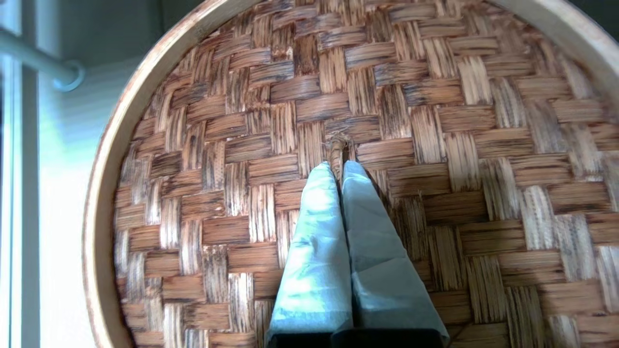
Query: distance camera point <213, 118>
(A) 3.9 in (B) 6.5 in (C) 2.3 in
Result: B
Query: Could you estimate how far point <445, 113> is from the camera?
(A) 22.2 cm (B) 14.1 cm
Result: B
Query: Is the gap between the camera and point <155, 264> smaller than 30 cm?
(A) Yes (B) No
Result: A
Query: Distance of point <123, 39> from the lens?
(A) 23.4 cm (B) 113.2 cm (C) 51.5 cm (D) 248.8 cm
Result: C
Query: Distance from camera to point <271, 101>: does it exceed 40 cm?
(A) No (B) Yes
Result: A
